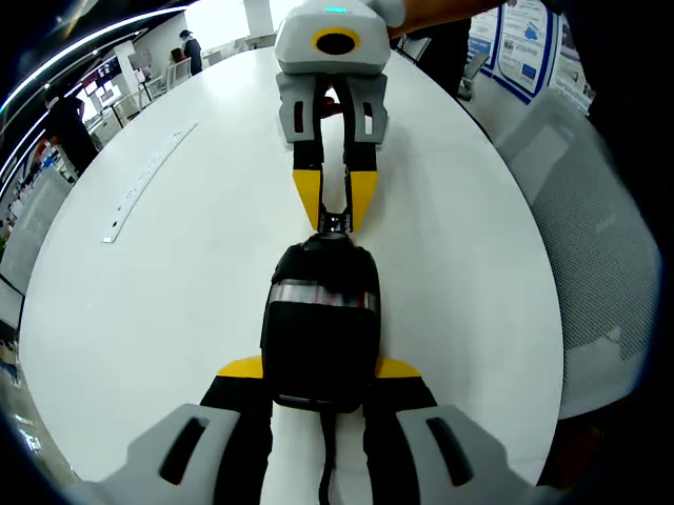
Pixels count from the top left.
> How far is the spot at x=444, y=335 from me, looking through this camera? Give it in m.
0.143
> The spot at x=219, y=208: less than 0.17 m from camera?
No
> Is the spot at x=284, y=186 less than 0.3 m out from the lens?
Yes
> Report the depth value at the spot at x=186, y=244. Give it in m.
0.190
